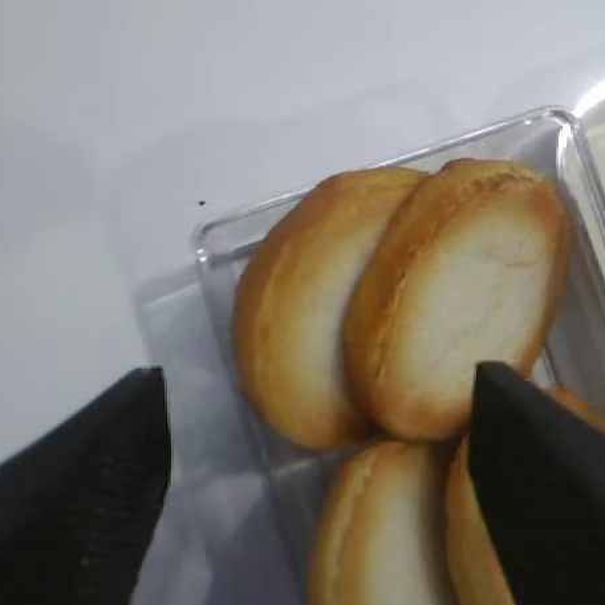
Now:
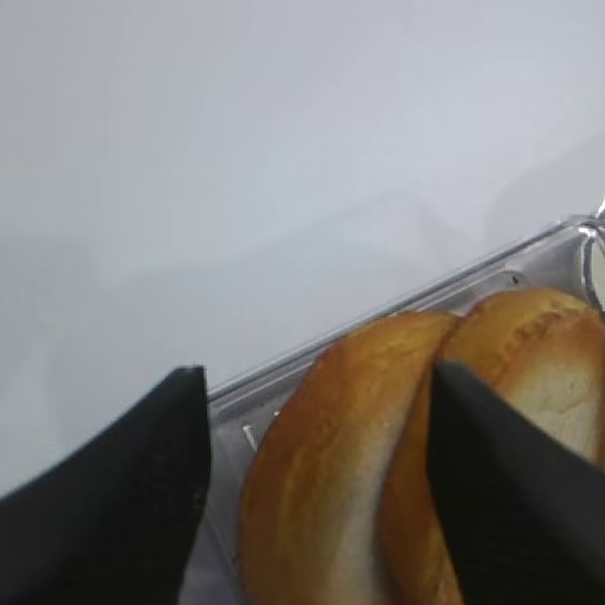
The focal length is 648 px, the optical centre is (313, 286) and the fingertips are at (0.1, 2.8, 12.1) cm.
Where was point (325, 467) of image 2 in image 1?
[305, 262]
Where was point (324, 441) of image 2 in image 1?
[306, 240]
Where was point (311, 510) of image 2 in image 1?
[289, 293]
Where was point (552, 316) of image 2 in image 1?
[507, 176]
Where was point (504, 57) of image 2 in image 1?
out of view
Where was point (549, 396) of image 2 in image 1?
[497, 245]
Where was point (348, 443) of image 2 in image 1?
[325, 250]
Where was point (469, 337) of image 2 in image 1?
[437, 184]
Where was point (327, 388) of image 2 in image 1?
[315, 202]
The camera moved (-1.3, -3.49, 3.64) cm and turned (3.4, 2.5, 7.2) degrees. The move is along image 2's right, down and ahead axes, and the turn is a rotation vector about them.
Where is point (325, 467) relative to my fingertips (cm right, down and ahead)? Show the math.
Same point in image 1: (305, 262)
Lens distortion: small
With the camera's turn undone = (305, 262) rotated by (-3.4, -2.5, -7.2) degrees = (276, 303)
Parallax in y = 303 - 467 = -164 px
Pixels from centre = 303 - 286 = 17 px
Depth = (focal length * move down - pixels from centre * move ahead) / parallax = (648 * (-3.49) - 17 * 3.64) / (-164) = (-2261.52 - 61.88) / (-164) = -2323.4 / (-164) = 14.2 cm
Right of the camera = (x - centre x) * depth / focal length = (325 - 313) * 14.2 / 648 = 0.3 cm
Down from the camera = (y - centre y) * depth / focal length = (467 - 286) * 14.2 / 648 = 4.0 cm
From the fingertips = (right, down, depth) - fingertips = (0.3, 4.0, 14.2) - (0.1, 2.8, 12.1) = (0.2, 1.2, 2.1) cm
Between the fingers? maybe
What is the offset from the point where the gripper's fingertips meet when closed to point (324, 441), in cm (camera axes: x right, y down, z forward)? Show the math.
Same point in image 1: (306, 240)
Lens distortion: small
With the camera's turn undone = (306, 240) rotated by (-3.4, -2.5, -7.2) degrees = (275, 281)
Parallax in y = 281 - 441 = -160 px
Pixels from centre = 281 - 286 = -5 px
Depth = (focal length * move down - pixels from centre * move ahead) / parallax = (648 * (-3.49) - (-5) * 3.64) / (-160) = (-2261.52 - (-18.2)) / (-160) = -2243.32 / (-160) = 14.0 cm
Right of the camera = (x - centre x) * depth / focal length = (324 - 313) * 14.0 / 648 = 0.2 cm
Down from the camera = (y - centre y) * depth / focal length = (441 - 286) * 14.0 / 648 = 3.3 cm
From the fingertips = (right, down, depth) - fingertips = (0.2, 3.3, 14.0) - (0.1, 2.8, 12.1) = (0.1, 0.5, 1.9) cm
Between the fingers? no
